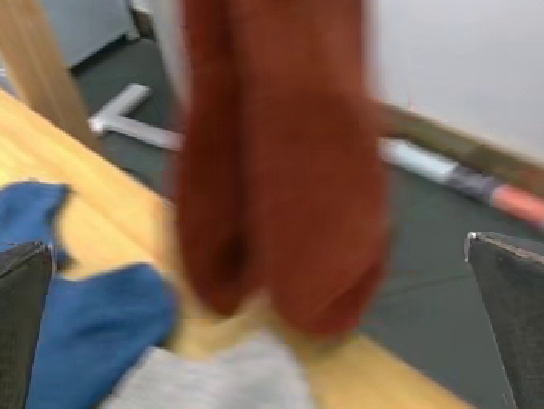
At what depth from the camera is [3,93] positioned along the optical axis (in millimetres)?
545

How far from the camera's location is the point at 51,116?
20.77 inches

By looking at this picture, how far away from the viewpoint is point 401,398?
28.1cm

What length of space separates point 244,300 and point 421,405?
3.75 inches

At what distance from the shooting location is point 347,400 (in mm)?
284

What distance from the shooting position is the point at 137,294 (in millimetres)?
338

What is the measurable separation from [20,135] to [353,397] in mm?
353

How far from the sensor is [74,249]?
0.376m

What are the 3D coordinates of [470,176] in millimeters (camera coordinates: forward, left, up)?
(1373, -435, 62)

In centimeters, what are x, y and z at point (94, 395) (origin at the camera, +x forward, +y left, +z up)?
(29.7, 8.9, -9.6)

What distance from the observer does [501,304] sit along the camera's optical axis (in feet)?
0.324

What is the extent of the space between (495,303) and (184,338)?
24.1 centimetres

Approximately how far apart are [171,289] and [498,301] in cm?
25.8

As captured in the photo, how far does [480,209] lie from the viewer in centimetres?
133.2

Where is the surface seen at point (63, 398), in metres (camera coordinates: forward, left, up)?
(0.295, 0.105, -0.098)

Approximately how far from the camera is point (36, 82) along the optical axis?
51.5 centimetres

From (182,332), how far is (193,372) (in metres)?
0.025
